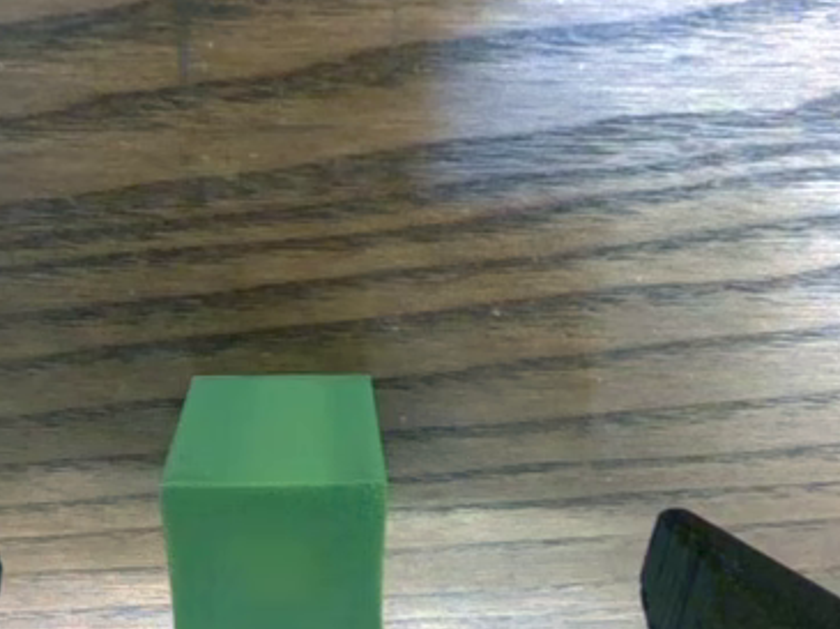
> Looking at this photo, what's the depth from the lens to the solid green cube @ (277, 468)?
87 mm
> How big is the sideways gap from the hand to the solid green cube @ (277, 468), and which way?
Left by 5 mm
